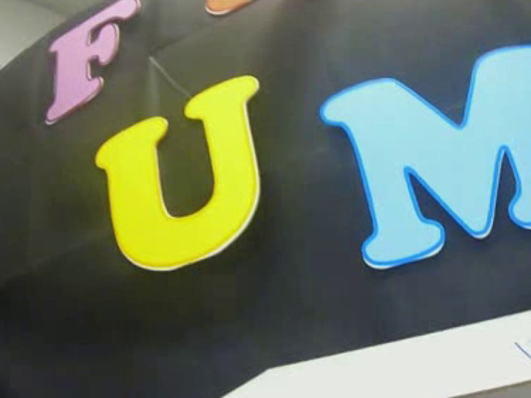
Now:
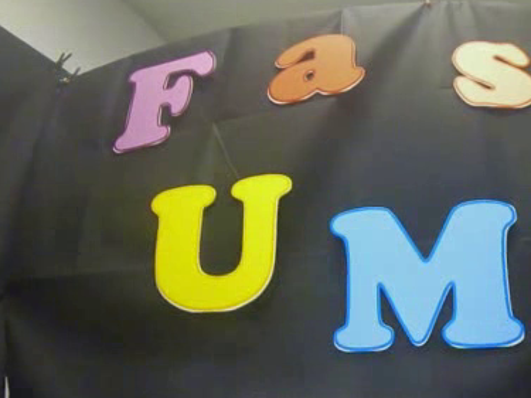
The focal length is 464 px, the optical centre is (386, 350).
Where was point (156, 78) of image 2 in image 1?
[78, 38]
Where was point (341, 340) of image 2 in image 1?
[374, 254]
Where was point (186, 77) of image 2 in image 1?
[110, 25]
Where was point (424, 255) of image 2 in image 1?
[456, 121]
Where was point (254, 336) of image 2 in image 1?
[257, 281]
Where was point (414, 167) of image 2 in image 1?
[408, 35]
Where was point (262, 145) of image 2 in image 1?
[212, 58]
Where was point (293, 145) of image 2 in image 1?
[250, 46]
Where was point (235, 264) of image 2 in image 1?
[209, 194]
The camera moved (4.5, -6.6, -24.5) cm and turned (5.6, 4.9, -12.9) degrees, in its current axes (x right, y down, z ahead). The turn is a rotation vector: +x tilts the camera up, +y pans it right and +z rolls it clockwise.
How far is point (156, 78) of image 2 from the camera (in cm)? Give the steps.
Same point in image 1: (78, 38)
Lens distortion: too large to triangulate
Depth ≈ 88.4 cm
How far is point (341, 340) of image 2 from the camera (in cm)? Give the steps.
Same point in image 1: (374, 254)
Lens distortion: too large to triangulate
Depth ≈ 84.6 cm
